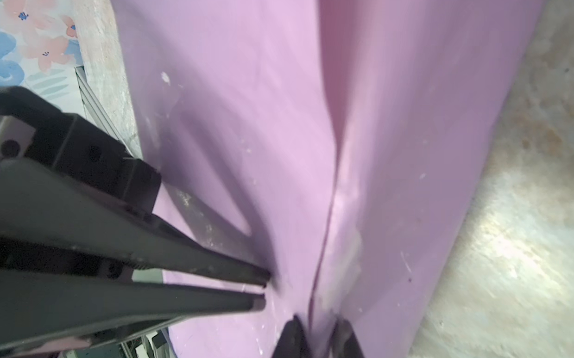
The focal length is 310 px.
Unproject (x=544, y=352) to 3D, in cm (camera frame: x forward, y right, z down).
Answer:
(11.4, 10.0, 6.3)

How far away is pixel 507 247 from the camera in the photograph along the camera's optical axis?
0.367 feet

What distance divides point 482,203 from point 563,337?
0.173 feet

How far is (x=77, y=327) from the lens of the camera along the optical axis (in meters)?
0.086

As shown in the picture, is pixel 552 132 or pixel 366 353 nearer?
pixel 552 132

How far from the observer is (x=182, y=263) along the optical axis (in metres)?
0.092

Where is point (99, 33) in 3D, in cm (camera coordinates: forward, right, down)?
(44.3, -25.2, -18.8)

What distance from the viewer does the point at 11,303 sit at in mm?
87

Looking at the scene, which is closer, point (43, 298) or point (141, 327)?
point (43, 298)

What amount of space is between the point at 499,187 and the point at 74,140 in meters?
0.166

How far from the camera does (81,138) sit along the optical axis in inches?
5.40

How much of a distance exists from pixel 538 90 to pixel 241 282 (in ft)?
0.350

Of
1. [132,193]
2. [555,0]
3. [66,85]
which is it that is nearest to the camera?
[555,0]

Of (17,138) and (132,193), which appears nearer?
(17,138)

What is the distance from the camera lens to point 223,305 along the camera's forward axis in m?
0.091

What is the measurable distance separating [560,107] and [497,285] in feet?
0.229

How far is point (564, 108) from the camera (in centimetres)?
8.5

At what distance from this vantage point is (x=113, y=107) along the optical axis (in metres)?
0.522

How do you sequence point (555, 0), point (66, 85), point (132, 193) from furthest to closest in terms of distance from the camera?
point (66, 85) > point (132, 193) > point (555, 0)

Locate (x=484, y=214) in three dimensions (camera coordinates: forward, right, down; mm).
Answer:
(114, 77, 13)

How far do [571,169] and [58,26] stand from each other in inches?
29.65

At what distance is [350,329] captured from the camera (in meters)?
0.087
